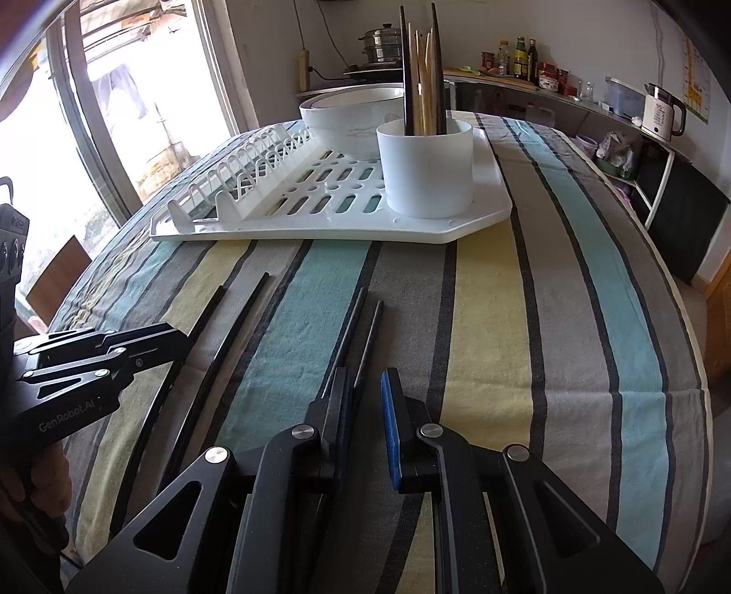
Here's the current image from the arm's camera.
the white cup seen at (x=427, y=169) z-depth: 0.157 m.
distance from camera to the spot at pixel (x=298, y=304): 0.167 m.
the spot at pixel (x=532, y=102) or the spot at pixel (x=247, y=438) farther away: The spot at pixel (x=532, y=102).
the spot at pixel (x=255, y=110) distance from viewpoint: 0.935 m.
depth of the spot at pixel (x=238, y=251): 0.214 m.
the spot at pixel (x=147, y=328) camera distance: 0.143 m.
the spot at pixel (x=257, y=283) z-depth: 0.185 m.
